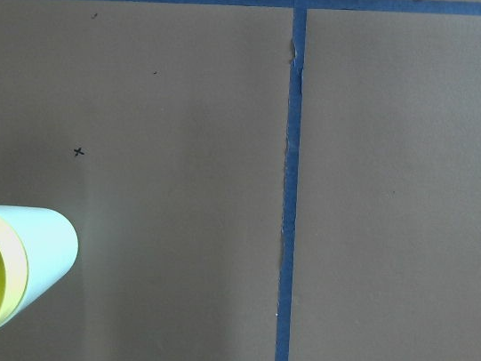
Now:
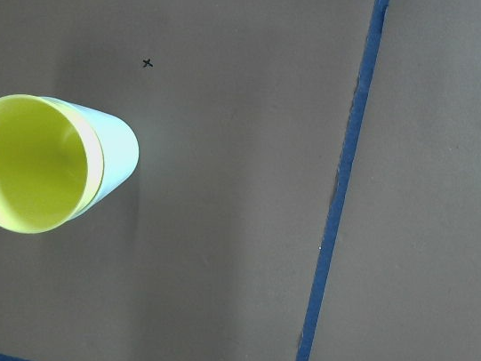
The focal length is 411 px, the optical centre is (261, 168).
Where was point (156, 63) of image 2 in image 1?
[88, 151]
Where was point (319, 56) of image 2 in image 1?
[246, 123]
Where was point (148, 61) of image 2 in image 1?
[79, 150]
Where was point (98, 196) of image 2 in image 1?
[26, 299]
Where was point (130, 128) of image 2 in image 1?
[66, 219]
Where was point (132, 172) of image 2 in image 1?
[72, 264]
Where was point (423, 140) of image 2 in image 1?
[360, 190]
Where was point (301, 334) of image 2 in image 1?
out of view
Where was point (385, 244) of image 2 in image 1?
[342, 301]
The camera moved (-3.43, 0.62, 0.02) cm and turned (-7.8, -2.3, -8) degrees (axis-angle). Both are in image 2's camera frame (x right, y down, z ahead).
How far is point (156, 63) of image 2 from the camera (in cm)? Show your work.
Match in image 1: (88, 151)
Lens distortion: small
Corrected for the turn = (88, 151) rotated by (7.8, 2.3, 8) degrees = (112, 72)
Disparity in x = 112 - 156 = -44 px
Pixels from centre = 112 - 261 = -149 px
Depth = (focal length * move right - pixels from centre * move ahead) / disparity = (411 * (-3.43) - (-149) * 0.02) / (-44) = (-1409.73 - (-2.98)) / (-44) = -1406.75 / (-44) = 32.0 cm
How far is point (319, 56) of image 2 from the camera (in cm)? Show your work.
Match in image 1: (246, 123)
Lens distortion: small
Corrected for the turn = (246, 123) rotated by (7.8, 2.3, 8) degrees = (273, 65)
Disparity in x = 273 - 319 = -46 px
Pixels from centre = 273 - 261 = 12 px
Depth = (focal length * move right - pixels from centre * move ahead) / disparity = (411 * (-3.43) - 12 * 0.02) / (-46) = (-1409.73 - 0.24) / (-46) = -1409.97 / (-46) = 30.7 cm
